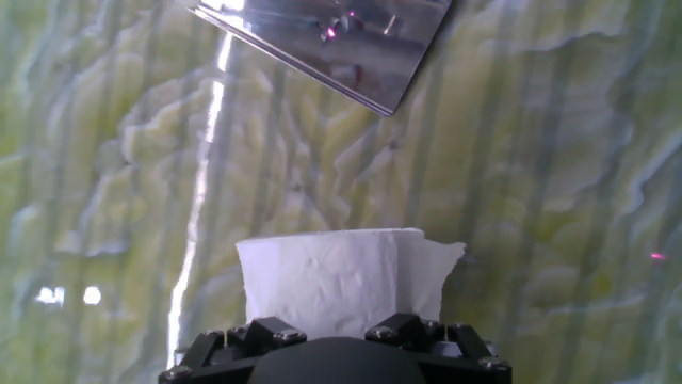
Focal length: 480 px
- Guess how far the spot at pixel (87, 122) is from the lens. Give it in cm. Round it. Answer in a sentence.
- The distance between the lens and the spot at pixel (87, 122) is 43 centimeters.
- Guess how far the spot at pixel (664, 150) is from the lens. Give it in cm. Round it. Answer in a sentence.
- The distance between the lens and the spot at pixel (664, 150) is 30 centimeters.
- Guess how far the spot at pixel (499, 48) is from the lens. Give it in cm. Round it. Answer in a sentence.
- The distance between the lens and the spot at pixel (499, 48) is 33 centimeters.
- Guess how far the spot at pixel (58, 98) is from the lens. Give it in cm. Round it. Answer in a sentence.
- The distance between the lens and the spot at pixel (58, 98) is 44 centimeters.
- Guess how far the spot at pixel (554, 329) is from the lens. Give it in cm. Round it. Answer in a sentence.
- The distance between the lens and the spot at pixel (554, 329) is 32 centimeters.
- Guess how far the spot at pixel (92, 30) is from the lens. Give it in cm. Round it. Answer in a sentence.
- The distance between the lens and the spot at pixel (92, 30) is 42 centimeters.
